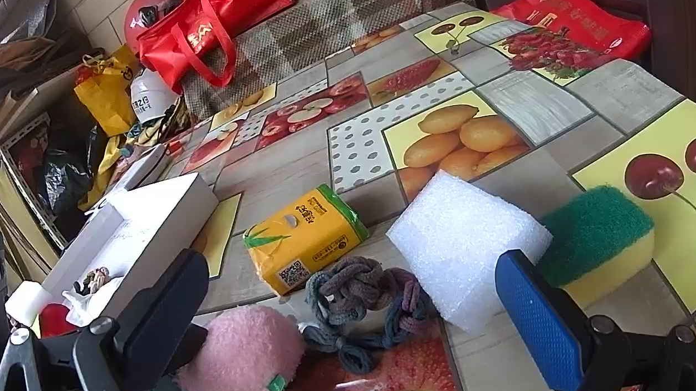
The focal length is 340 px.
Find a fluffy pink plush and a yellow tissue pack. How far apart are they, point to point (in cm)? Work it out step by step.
Fluffy pink plush: at (251, 344), depth: about 13.5 cm
Yellow tissue pack: at (307, 236), depth: about 20.8 cm
Difference across the image: about 4.0 cm
Depth difference = 20.8 - 13.5 = 7.3 cm
Distance = sqrt(difference across the image^2 + depth difference^2) = sqrt(4.0^2 + 7.3^2) = 8.3 cm
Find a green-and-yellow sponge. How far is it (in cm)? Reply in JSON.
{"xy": [604, 241], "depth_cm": 10.6}
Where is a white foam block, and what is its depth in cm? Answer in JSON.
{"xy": [452, 236], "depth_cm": 14.0}
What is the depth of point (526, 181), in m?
0.194
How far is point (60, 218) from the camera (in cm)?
90.6
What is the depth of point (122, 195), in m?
0.420
